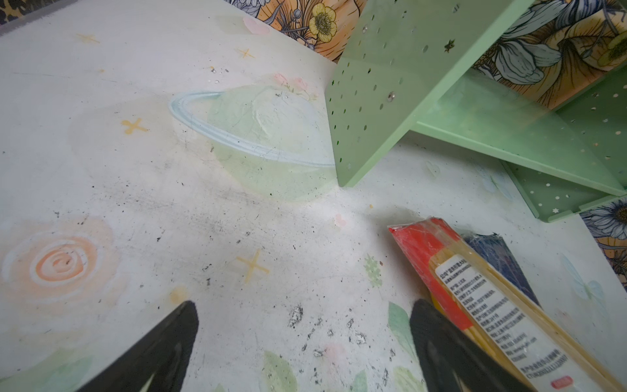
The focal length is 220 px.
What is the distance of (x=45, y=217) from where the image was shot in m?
0.170

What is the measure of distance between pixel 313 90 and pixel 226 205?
0.260 meters

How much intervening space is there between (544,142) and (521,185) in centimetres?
23.9

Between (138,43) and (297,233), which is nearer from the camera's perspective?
(297,233)

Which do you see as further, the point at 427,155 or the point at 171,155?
the point at 427,155

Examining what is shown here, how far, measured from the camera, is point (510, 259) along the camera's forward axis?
302 mm

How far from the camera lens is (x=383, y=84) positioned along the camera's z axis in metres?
0.239

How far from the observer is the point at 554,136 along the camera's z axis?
373mm

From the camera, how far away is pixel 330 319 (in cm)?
21.4

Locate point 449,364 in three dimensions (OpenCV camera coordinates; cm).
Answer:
(4.9, 5.6, 7.5)

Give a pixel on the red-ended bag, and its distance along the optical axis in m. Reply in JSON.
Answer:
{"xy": [475, 298], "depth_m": 0.199}

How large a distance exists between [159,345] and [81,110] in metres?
0.263

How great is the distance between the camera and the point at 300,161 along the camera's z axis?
0.979ft

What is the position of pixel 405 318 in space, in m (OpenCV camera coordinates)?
(0.111, 0.135, 0.245)

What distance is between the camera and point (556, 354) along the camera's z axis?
0.525 feet

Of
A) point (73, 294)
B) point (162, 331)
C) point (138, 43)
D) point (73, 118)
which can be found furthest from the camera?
point (138, 43)

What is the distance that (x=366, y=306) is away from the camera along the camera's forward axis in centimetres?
23.5

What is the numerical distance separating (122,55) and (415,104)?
0.343m
